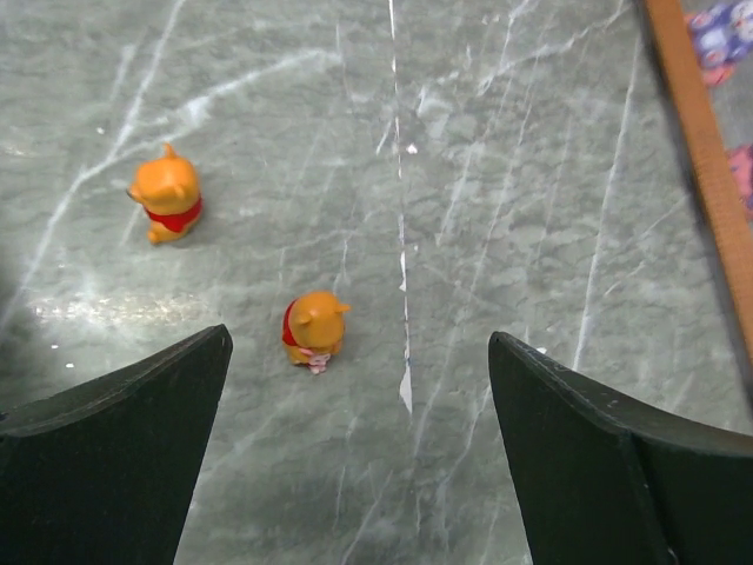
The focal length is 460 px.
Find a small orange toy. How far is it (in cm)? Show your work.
Location: (166, 185)
Edge pixels: (142, 205), (198, 179)
Apparent size = √((198 − 142)² + (205 − 179)²) = 62 px
True size ≈ 2.5 cm
Distance = focal length × true size / apparent size = 460 × 2.5 / 62 = 18.5 cm
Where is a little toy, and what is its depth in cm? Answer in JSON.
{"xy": [720, 30], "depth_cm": 33.8}
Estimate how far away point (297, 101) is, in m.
0.259
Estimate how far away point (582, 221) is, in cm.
30.4
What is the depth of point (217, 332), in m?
0.142
